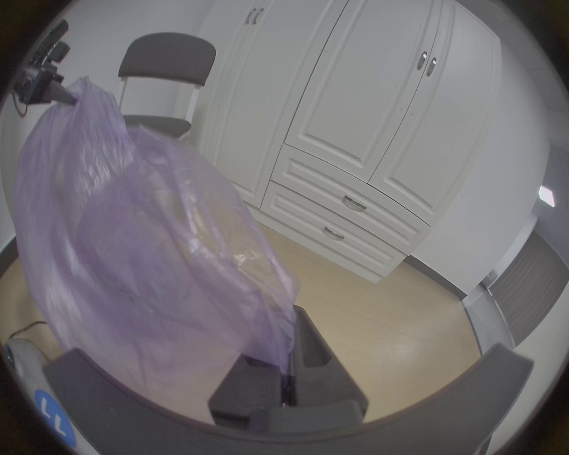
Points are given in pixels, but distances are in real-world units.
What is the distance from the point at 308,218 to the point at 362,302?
0.497 meters

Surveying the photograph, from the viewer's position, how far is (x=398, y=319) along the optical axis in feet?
2.086

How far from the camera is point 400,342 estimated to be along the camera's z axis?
515 millimetres

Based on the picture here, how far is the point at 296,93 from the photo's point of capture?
1.653ft

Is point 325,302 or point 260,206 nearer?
point 325,302

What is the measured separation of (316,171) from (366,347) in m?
0.753

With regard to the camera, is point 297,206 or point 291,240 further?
point 291,240

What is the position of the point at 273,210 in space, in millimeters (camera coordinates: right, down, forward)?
(-61, -92, 797)

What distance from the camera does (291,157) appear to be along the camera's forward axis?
637 mm

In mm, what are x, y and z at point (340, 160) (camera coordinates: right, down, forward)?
(228, -277, 578)

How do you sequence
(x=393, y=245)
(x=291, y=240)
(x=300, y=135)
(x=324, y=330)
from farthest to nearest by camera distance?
(x=291, y=240), (x=393, y=245), (x=300, y=135), (x=324, y=330)

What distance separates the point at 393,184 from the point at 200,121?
3.330 ft

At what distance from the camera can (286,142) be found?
24.25 inches

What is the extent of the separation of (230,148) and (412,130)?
0.826 metres

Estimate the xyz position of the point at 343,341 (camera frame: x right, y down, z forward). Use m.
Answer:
(0.218, 0.421, 0.470)

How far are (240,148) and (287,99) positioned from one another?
320 mm

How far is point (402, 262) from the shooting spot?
3.930 feet

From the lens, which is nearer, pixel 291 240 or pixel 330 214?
pixel 330 214

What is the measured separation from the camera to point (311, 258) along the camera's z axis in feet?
2.586

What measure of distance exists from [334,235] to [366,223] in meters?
0.166

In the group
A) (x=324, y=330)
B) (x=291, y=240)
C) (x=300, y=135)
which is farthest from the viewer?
(x=291, y=240)

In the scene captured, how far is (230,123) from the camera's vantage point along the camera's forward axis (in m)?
0.649

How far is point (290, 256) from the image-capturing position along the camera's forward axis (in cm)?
74.6
